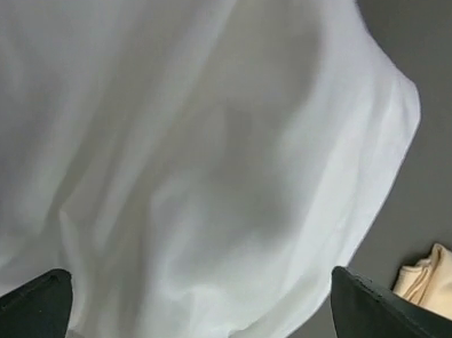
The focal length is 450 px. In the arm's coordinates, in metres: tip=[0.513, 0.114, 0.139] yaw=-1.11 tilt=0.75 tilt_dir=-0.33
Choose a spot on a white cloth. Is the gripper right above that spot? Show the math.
White cloth: at (190, 152)
Where the gripper would land: (156, 247)
Error right in the image ≈ 0.022 m
Error up in the image ≈ 0.033 m
Image right, in the arm's axes = (cos(yaw), sin(yaw)) = (cos(-1.11), sin(-1.11)) = (0.445, -0.896)
Image up, in the arm's axes = (-sin(yaw), cos(yaw)) = (0.896, 0.445)
Move = error right * image right + error up * image up = 0.022 * (0.445, -0.896) + 0.033 * (0.896, 0.445) = (0.039, -0.005) m
Goal = tip + move = (0.513, 0.114) + (0.039, -0.005) = (0.552, 0.109) m
Distance to move = sqrt(0.039^2 + (-0.005)^2) = 0.039 m
Lined up (within 0.02 m)? 0.039 >= 0.02, so no
